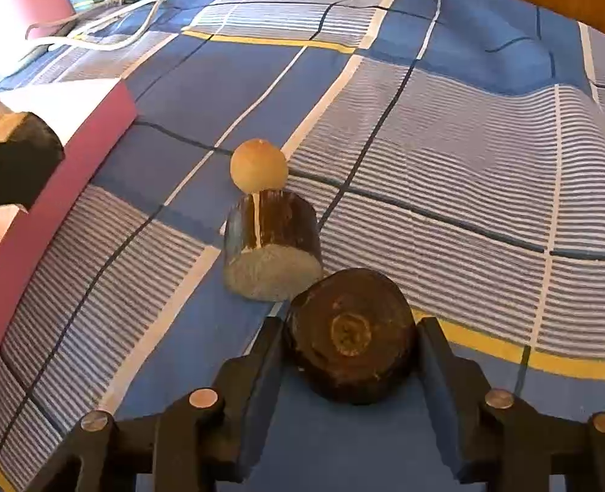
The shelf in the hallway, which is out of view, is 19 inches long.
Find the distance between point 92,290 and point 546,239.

198 mm or so.

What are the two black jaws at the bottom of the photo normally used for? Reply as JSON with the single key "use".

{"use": "gripping and holding objects"}

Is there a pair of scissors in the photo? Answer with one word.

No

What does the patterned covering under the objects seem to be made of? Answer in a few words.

Woven or printed fabric

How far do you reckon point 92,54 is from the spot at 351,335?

Around 383 mm.

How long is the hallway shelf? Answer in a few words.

19 inches

